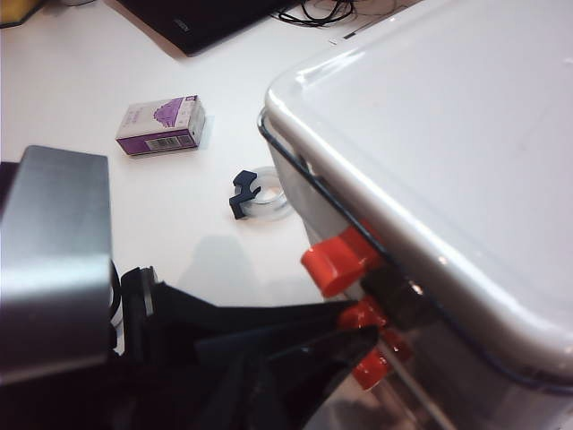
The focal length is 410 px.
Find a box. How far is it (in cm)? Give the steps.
Position in the image: (161, 125)
Endpoints: (117, 132), (204, 120)
Apparent size = √((204 − 117)² + (132 − 120)²) = 88 px
Physical size ≈ 8.3 cm
Depth = focal length × physical size ÷ apparent size = 410 × 8.3 ÷ 88 = 38.7 cm
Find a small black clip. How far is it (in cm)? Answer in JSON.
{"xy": [243, 193], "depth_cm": 32.1}
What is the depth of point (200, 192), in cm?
35.8
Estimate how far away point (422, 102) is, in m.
0.131
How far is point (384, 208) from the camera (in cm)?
10.8
